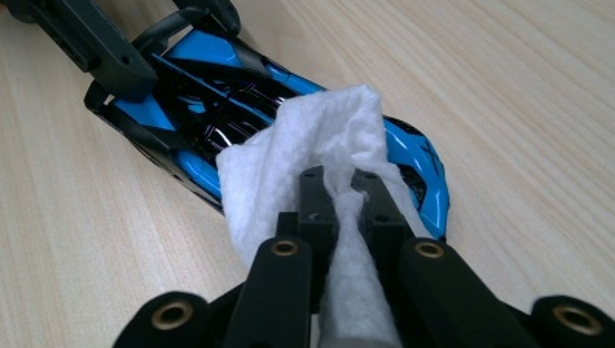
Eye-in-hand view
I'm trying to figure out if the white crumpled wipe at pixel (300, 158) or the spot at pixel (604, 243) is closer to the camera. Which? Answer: white crumpled wipe at pixel (300, 158)
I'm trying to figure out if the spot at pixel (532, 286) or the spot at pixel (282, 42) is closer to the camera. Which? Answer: spot at pixel (532, 286)
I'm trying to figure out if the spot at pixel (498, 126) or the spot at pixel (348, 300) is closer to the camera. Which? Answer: spot at pixel (348, 300)
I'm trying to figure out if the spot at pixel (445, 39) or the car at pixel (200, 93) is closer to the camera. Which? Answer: car at pixel (200, 93)
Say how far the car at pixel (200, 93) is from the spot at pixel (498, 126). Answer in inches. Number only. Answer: 5.3
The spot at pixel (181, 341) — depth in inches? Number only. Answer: 1.9
